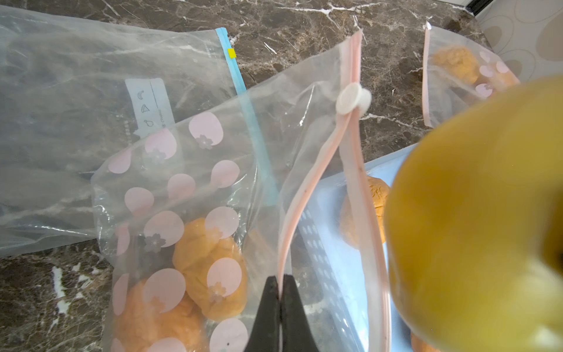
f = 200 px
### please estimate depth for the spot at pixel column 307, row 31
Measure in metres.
0.352m

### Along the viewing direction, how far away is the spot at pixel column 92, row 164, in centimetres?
20.6cm

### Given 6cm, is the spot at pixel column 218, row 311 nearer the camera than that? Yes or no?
No

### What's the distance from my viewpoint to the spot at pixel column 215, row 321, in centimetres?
15.1cm

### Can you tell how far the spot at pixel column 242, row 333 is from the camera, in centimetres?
15.3cm

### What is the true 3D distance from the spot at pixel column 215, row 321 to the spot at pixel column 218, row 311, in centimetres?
0.7cm

